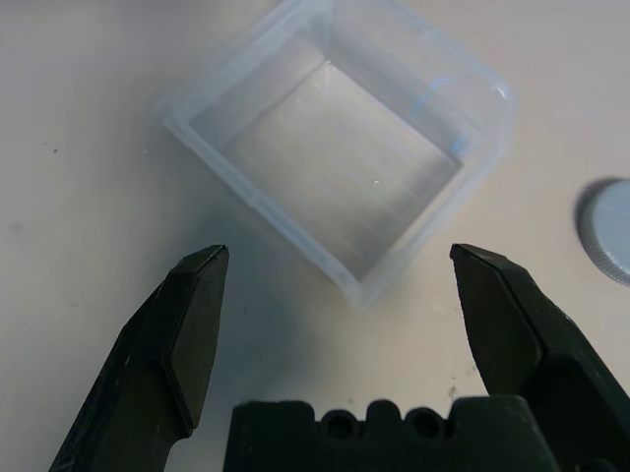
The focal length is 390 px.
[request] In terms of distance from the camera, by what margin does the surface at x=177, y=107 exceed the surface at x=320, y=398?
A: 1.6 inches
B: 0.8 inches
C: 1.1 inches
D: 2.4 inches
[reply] A
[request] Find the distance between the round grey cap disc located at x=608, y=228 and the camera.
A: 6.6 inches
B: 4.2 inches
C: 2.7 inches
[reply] A
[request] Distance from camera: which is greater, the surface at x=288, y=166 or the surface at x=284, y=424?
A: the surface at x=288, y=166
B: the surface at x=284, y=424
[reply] A
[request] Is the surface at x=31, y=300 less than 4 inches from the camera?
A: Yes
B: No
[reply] B
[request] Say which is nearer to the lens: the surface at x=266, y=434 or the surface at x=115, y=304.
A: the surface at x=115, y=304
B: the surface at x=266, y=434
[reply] B
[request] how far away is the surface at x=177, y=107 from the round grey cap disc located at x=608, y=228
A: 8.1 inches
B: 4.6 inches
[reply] A
